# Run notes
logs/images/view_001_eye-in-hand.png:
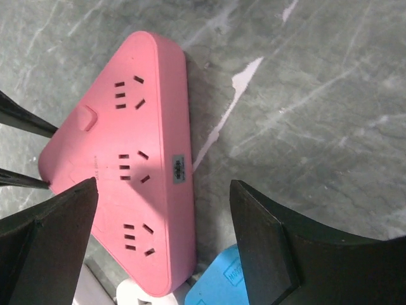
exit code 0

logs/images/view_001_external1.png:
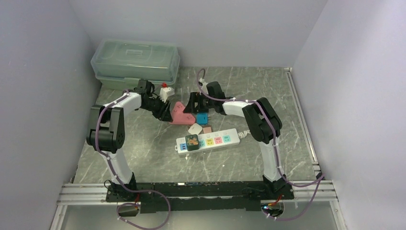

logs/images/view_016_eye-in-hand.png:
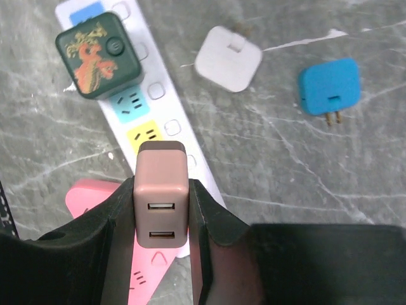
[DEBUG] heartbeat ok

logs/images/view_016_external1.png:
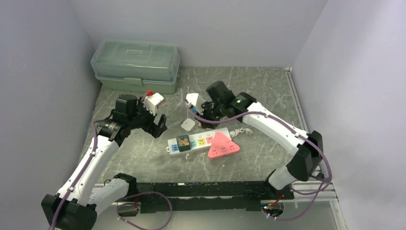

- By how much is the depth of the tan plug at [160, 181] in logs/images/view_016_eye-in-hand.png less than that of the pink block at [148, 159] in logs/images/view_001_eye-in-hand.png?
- 2.6 cm
